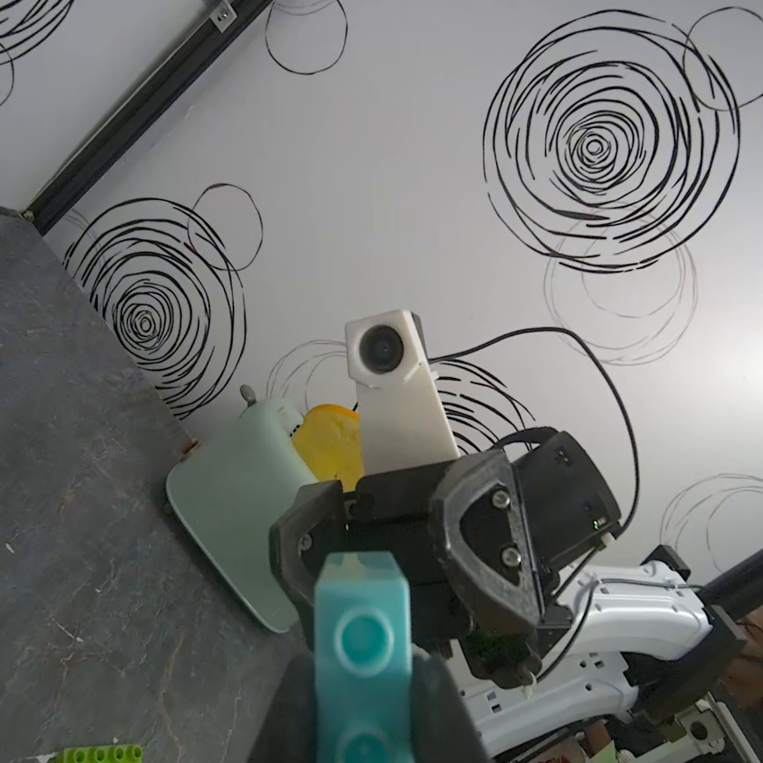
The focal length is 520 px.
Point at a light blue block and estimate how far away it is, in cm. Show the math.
Pixel: (366, 761)
Endpoints: (315, 681), (410, 680)
Size in the image = √((410 - 315)² + (681 - 680)²) = 95 px
Actual size ≈ 1.3 cm
Distance from the camera = focal length × actual size / size in the image = 520 × 1.3 / 95 = 7.1 cm
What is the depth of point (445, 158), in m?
0.735
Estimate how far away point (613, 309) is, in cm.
71.3
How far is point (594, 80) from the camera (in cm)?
69.9
